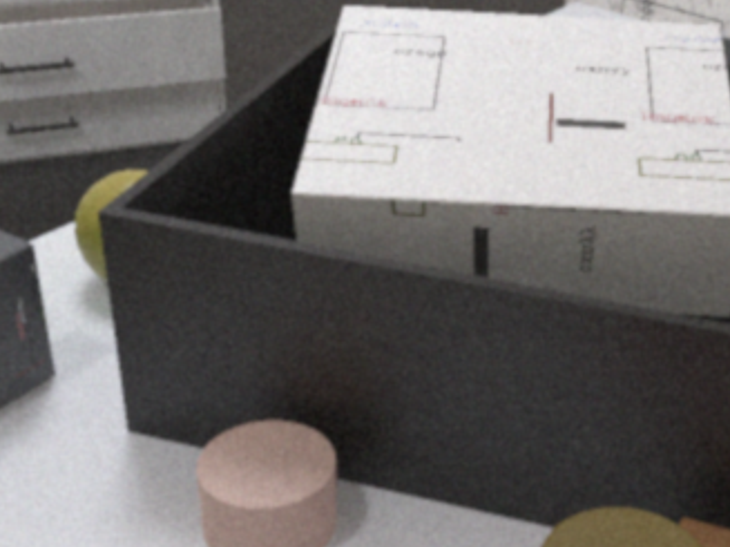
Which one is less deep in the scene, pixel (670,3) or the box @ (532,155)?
The box @ (532,155)
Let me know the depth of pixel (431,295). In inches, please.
Around 20.2 inches
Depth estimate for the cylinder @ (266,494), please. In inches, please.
Around 20.6 inches
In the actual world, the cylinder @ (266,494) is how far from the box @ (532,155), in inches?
Around 7.6 inches
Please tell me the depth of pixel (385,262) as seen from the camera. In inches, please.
Around 20.4 inches
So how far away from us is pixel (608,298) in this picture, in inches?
Around 22.4 inches
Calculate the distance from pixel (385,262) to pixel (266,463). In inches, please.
Around 4.0 inches
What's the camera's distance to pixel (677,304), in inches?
Around 22.3 inches
